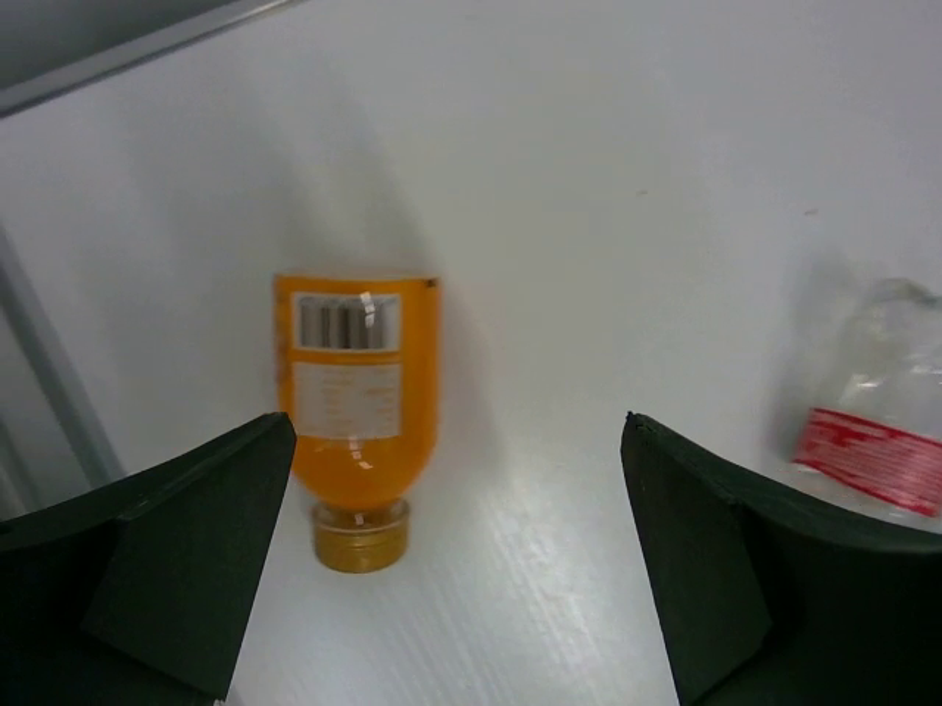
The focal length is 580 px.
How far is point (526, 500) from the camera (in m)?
0.27
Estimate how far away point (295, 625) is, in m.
0.26
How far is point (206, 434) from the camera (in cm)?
25.6
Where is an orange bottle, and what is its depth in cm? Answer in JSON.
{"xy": [358, 339], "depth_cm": 20.5}
